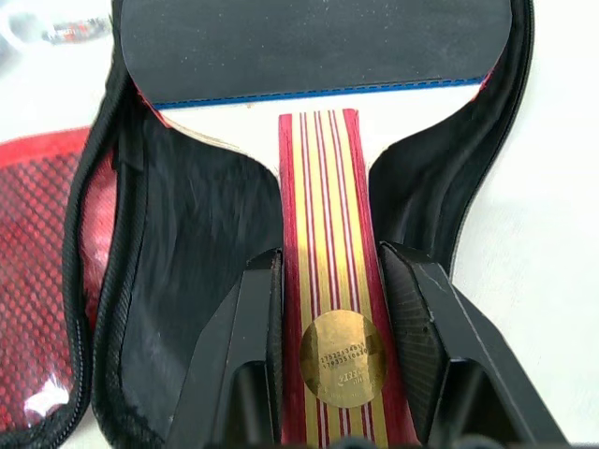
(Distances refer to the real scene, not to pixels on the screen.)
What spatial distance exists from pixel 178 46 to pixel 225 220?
0.07 m

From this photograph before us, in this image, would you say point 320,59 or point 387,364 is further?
point 320,59

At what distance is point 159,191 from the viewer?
15.2cm

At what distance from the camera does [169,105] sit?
0.420 feet

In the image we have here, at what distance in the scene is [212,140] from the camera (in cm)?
12.5

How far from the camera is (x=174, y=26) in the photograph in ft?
0.45

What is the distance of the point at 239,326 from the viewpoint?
2.61 inches

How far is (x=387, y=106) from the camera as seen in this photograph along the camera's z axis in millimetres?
122

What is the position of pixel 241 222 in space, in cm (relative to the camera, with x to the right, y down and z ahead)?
(-2.0, 0.0, 14.1)

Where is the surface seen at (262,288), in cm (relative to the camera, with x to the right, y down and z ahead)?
(-0.6, 1.3, 7.4)

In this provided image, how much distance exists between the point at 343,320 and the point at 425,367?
22mm

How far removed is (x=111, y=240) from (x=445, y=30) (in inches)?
5.73

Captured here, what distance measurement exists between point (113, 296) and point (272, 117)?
8.7 cm

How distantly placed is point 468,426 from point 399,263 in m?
0.03

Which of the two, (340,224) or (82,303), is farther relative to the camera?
(82,303)

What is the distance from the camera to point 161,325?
5.20 inches

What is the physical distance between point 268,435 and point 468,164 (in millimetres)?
130

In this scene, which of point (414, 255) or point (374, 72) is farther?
point (374, 72)

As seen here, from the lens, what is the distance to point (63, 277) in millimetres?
136

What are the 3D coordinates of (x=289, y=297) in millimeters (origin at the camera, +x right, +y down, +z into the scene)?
(-1, 18, 88)

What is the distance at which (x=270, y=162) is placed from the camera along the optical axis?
0.12m
